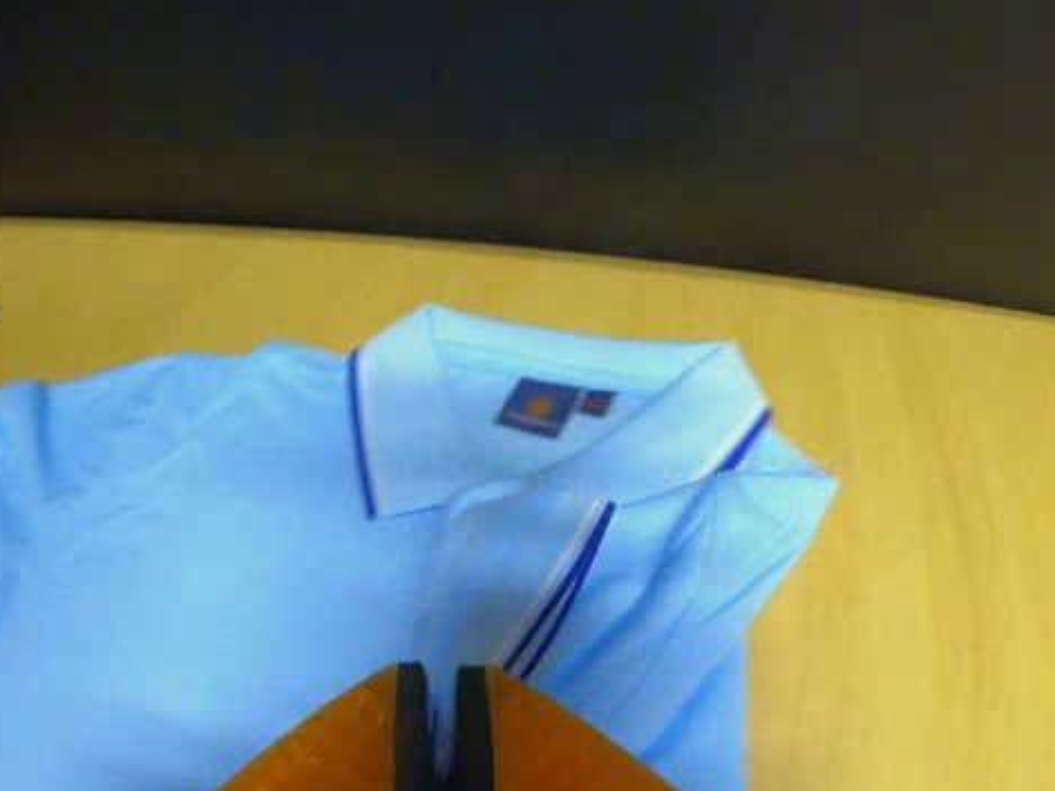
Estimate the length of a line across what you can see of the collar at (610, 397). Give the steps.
Physical span: about 17.1 cm
Edge pixels: (352, 415), (758, 387)
Span in pixels = sqrt((758 - 352)^2 + (415 - 387)^2) = 407 px
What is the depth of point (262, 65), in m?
0.305
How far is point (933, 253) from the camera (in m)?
0.293
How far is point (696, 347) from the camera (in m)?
0.304
